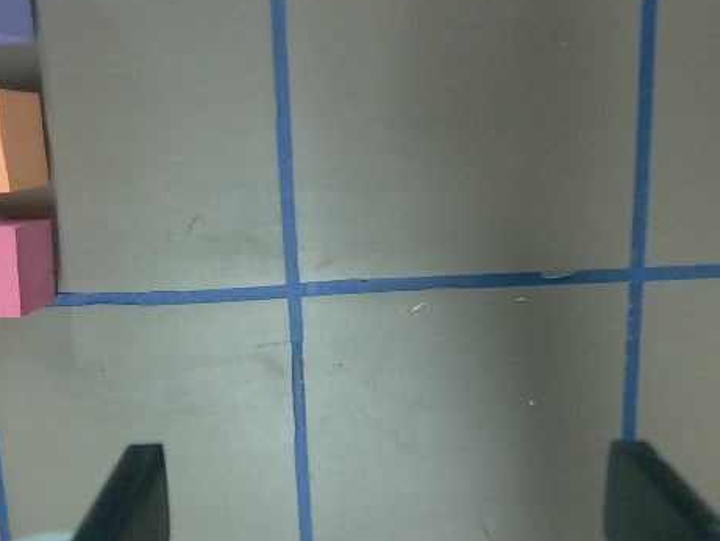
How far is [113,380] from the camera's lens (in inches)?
21.19

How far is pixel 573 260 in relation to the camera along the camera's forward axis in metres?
0.514

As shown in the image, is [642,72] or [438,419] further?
[438,419]

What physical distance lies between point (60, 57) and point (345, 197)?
0.217 meters

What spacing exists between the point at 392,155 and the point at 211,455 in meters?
0.261

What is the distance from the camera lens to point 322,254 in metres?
0.517

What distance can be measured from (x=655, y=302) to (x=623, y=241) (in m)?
0.050

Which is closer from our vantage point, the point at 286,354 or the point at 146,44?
the point at 146,44

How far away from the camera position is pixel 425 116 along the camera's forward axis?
49.7 cm

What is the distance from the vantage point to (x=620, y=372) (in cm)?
53.0

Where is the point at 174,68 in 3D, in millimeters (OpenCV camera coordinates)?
(-126, -137, 493)

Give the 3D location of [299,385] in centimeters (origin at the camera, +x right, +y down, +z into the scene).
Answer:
(-4.5, 8.5, 53.6)

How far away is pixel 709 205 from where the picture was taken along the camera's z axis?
19.88 inches

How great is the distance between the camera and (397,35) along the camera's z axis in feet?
1.596

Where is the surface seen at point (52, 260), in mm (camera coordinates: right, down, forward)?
(-222, -7, 518)

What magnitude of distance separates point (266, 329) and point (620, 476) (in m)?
0.407

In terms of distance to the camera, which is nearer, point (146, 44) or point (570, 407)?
point (146, 44)

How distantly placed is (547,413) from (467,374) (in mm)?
65

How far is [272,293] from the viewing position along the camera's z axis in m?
0.523

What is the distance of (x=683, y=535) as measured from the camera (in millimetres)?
112

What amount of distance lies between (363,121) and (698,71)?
222 millimetres
